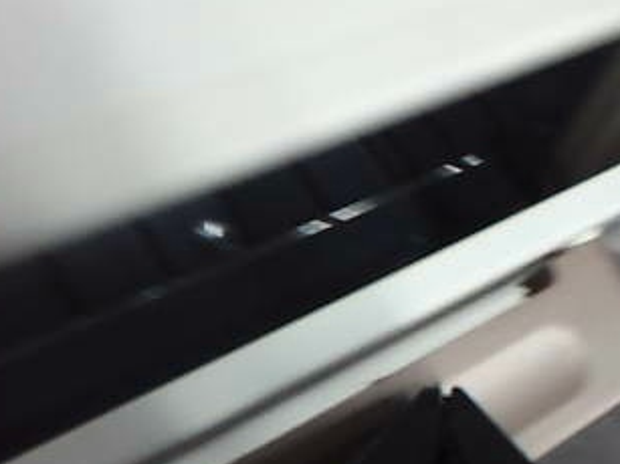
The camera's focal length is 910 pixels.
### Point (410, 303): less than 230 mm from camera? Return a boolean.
true

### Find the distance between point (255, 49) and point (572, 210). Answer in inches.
I get 2.3 in.

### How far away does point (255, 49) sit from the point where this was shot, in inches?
I'd estimate 5.6 in.

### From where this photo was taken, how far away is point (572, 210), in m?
Around 0.151 m.

